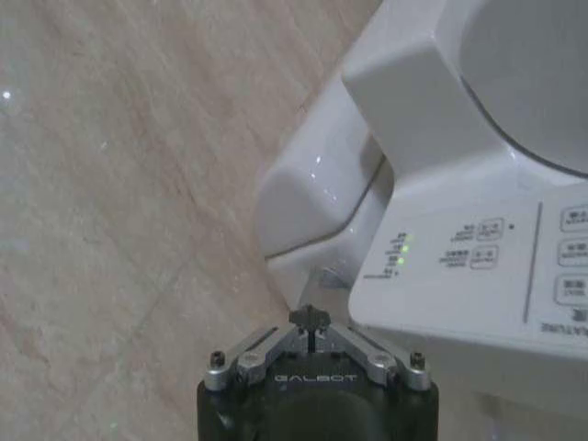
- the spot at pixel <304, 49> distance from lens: 477 mm
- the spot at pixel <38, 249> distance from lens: 277 mm
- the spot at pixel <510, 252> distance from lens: 133 mm
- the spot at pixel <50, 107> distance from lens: 296 mm
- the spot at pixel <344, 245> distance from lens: 242 mm
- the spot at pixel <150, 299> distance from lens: 314 mm
